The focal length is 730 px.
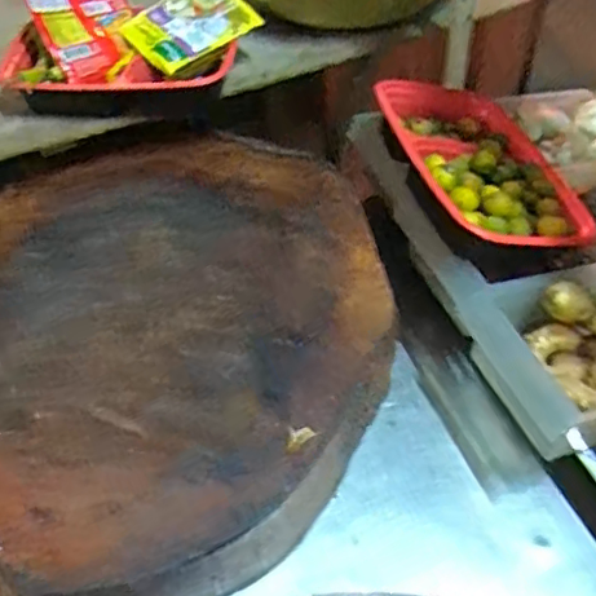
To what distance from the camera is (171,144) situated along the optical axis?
2.422ft

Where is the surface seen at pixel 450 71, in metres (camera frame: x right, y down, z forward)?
(0.157, -0.233, 0.754)

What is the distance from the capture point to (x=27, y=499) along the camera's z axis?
1.656ft

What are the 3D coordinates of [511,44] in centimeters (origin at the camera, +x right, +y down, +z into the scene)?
(43.9, -52.2, 150.4)

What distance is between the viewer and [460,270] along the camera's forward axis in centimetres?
59.6

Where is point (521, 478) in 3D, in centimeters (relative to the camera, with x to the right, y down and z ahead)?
(18.5, 15.0, 59.9)

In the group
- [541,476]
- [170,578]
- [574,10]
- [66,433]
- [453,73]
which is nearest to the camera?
[170,578]

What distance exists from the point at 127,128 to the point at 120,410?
299 millimetres

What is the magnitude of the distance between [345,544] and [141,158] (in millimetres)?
415

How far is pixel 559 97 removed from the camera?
83.0 cm

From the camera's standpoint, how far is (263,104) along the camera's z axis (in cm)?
77.9

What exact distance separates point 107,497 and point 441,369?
12.67 inches

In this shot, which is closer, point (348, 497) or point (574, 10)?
point (348, 497)

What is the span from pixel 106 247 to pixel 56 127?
13.2 centimetres

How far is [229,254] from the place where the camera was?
64.3 centimetres

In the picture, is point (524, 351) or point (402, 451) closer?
point (524, 351)

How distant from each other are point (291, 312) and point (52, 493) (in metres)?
0.23

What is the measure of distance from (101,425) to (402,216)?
306 mm

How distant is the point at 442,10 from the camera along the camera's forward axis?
2.582 ft

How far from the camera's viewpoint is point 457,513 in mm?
589

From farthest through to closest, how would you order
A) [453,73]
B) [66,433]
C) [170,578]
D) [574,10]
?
[574,10], [453,73], [66,433], [170,578]

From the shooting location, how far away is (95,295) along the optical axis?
0.62 m

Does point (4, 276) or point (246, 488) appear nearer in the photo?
point (246, 488)
